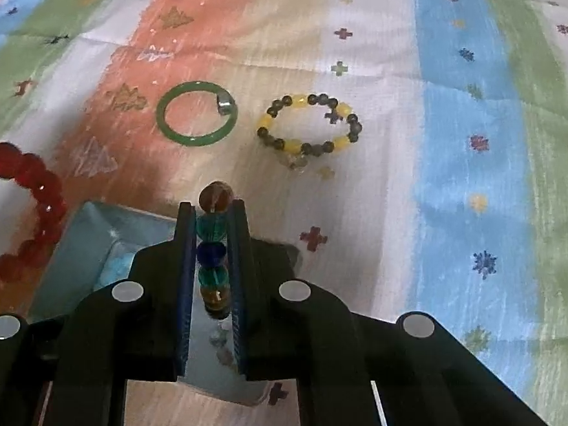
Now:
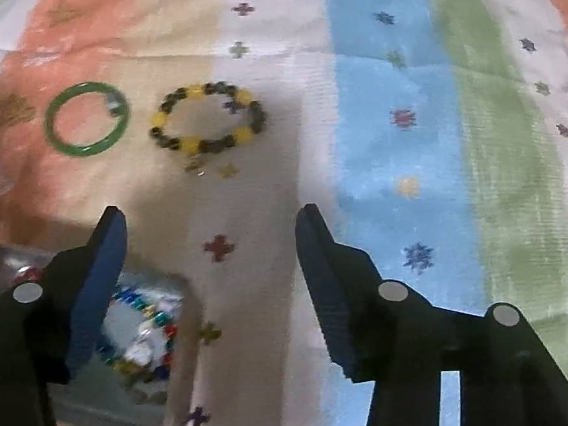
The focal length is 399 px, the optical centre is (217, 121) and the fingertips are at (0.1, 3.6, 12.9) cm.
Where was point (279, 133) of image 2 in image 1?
[372, 145]
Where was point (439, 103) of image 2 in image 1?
[508, 133]
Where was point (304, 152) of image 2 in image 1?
[393, 164]
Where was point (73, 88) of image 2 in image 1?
[185, 85]
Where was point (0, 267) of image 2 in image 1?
[105, 236]
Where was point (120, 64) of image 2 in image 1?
[229, 70]
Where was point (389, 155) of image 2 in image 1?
[465, 174]
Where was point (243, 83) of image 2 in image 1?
[342, 98]
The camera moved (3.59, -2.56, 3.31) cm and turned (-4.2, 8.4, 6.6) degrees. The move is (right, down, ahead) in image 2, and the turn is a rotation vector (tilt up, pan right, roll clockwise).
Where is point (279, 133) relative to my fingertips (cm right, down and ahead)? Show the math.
Match in image 1: (372, 145)
Lens distortion: small
With the camera's turn undone = (372, 145) rotated by (4.2, -8.4, -6.6) degrees = (308, 101)
Disparity in y = 101 - 133 = -32 px
Pixels from centre = 101 - 121 = -20 px
Depth = (focal length * move down - pixels from centre * move ahead) / disparity = (399 * (-2.56) - (-20) * 3.31) / (-32) = (-1021.44 - (-66.2)) / (-32) = -955.24 / (-32) = 29.9 cm
Right of the camera = (x - centre x) * depth / focal length = (279 - 217) * 29.9 / 399 = 4.6 cm
Down from the camera = (y - centre y) * depth / focal length = (133 - 121) * 29.9 / 399 = 0.9 cm
Offset = (right, down, depth) - fingertips = (4.6, 0.9, 29.9) - (0.1, 3.6, 12.9) = (4.5, -2.7, 17.0) cm
Would the fingertips close on that exact spot? no
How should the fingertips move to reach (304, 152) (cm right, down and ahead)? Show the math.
Match in image 1: (393, 164)
Lens distortion: significant, but it mostly cancels in the depth
With the camera's turn undone = (393, 164) rotated by (4.2, -8.4, -6.6) degrees = (328, 117)
Disparity in y = 117 - 152 = -35 px
Pixels from centre = 117 - 121 = -4 px
Depth = (focal length * move down - pixels from centre * move ahead) / disparity = (399 * (-2.56) - (-4) * 3.31) / (-35) = (-1021.44 - (-13.24)) / (-35) = -1008.2 / (-35) = 28.8 cm
Right of the camera = (x - centre x) * depth / focal length = (304 - 217) * 28.8 / 399 = 6.3 cm
Down from the camera = (y - centre y) * depth / focal length = (152 - 121) * 28.8 / 399 = 2.2 cm
Offset = (right, down, depth) - fingertips = (6.3, 2.2, 28.8) - (0.1, 3.6, 12.9) = (6.2, -1.4, 15.9) cm
Would the fingertips close on that exact spot? no
